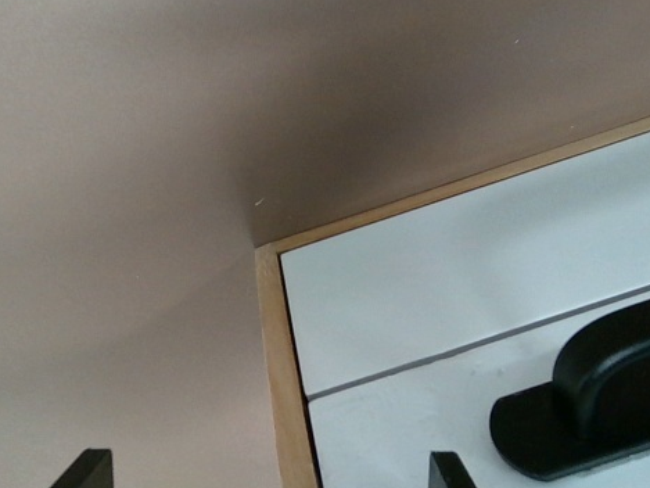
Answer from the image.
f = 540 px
Say the depth of the handle at pixel [635, 379]. I need it in m. Approximately 0.165 meters
the depth at the spot at pixel [446, 146]? I need it in m. Approximately 0.275 meters
